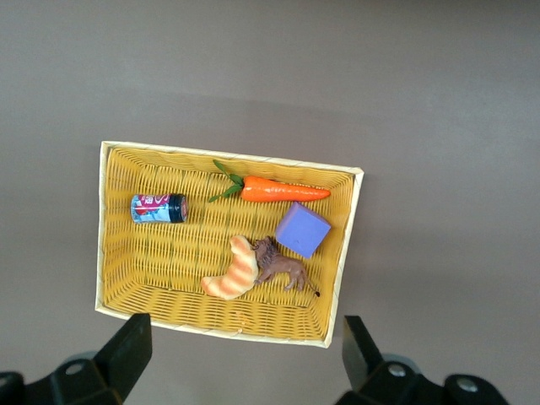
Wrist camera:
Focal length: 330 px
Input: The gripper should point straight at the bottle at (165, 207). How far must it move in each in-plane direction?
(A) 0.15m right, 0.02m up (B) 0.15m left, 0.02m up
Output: B
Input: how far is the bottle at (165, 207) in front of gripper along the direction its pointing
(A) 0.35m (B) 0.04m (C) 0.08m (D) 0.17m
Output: A
